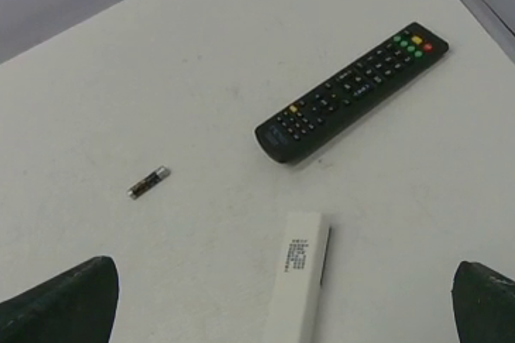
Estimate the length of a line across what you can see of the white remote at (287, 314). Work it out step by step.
Physical size ~ 3.3 cm
Opposite edges: (269, 311), (314, 319)
Size in the image = sqrt((314 - 269)**2 + (319 - 311)**2) = 46 px
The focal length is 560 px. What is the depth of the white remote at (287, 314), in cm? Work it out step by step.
Depth = focal length * physical size / size in the image = 560 * 3.3 / 46 = 40.2 cm
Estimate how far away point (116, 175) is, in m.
0.550
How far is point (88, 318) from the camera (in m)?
0.128
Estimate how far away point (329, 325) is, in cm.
40.2
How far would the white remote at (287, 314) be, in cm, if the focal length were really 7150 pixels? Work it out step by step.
Depth = focal length * physical size / size in the image = 7150 * 3.3 / 46 = 512.9 cm
